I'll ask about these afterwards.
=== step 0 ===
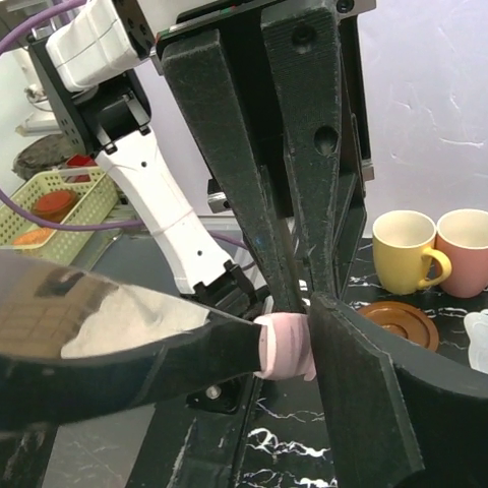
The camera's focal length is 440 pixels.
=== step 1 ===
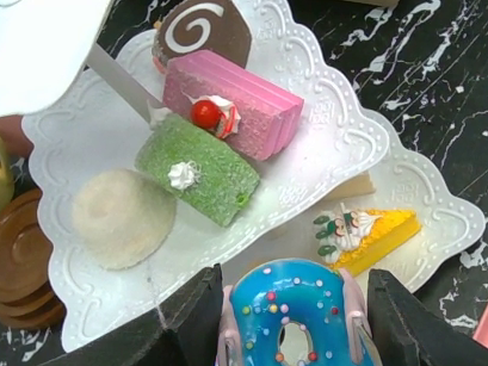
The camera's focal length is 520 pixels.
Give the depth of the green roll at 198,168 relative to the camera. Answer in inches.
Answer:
I'd say 9.6 inches.
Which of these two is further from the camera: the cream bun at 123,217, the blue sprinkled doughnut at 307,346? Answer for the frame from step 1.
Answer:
The cream bun, I'd say.
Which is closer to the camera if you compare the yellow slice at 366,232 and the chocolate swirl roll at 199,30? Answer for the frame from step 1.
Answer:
The chocolate swirl roll is nearer the lens.
